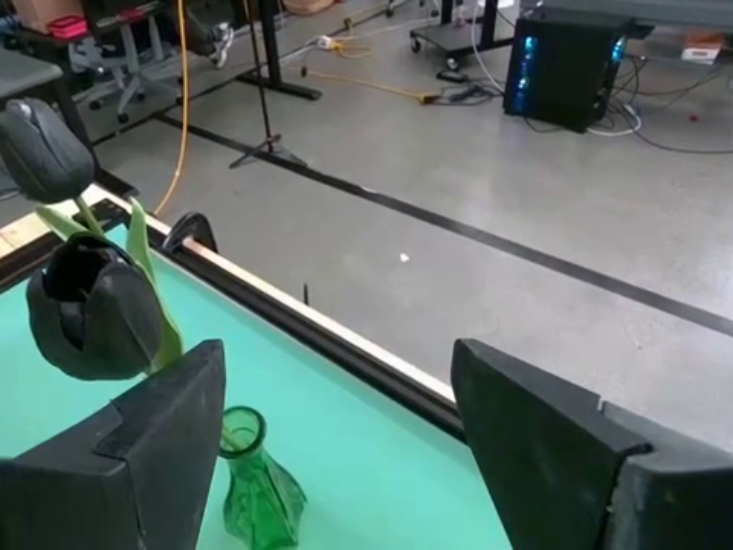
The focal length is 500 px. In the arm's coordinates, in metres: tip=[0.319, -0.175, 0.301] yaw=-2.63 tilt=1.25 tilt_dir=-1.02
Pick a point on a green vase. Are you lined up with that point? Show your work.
Green vase: at (264, 501)
Going straight down, the gripper lands: below the image
Error right in the image ≈ -0.065 m
Error up in the image ≈ 0.091 m
Image right, in the arm's axes = (cos(yaw), sin(yaw)) = (cos(-2.63), sin(-2.63)) = (-0.872, -0.490)
Image up, in the arm's axes = (-sin(yaw), cos(yaw)) = (0.490, -0.872)
Move = error right × image right + error up × image up = -0.065 × (-0.872, -0.490) + 0.091 × (0.490, -0.872) = (0.101, -0.048) m
Target = tip + move = (0.319, -0.175) + (0.101, -0.048) = (0.420, -0.223) m
Distance to move = √(0.101² + (-0.048)²) = 0.112 m
Lined up (within 0.02 m)? 0.112 ≥ 0.02, so no
